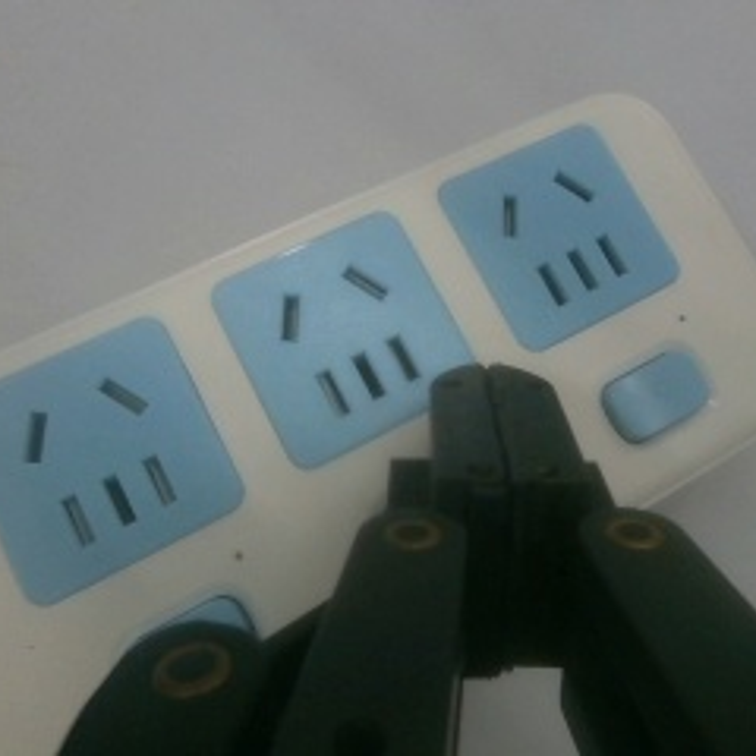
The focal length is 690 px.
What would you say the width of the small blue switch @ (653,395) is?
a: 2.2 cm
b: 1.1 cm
b
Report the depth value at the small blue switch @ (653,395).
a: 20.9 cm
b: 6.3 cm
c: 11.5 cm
c
